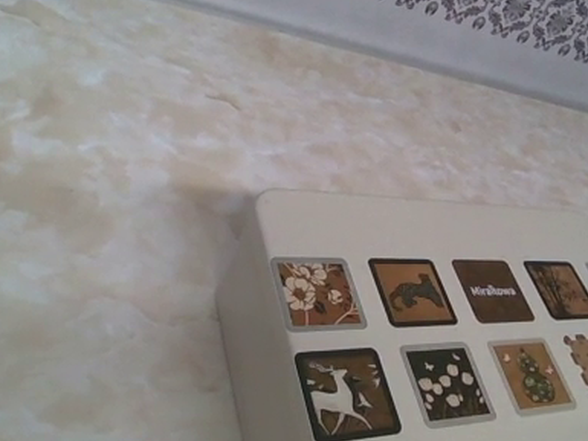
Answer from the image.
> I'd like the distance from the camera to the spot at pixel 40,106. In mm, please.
402 mm
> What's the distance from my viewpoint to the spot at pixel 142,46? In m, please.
0.48 m
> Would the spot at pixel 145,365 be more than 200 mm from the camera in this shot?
yes
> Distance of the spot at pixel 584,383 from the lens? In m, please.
0.29 m
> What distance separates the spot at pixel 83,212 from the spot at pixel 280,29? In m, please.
0.32 m
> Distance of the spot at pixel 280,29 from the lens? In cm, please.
60 cm
